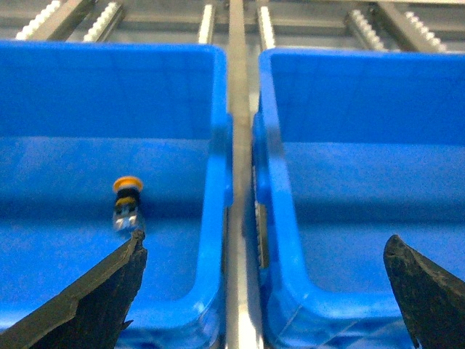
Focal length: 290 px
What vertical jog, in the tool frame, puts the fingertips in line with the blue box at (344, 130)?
9.6 cm down
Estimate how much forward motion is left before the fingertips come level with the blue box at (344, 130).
About 37.7 cm
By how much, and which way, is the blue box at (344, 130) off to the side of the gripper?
15.9 cm to the right
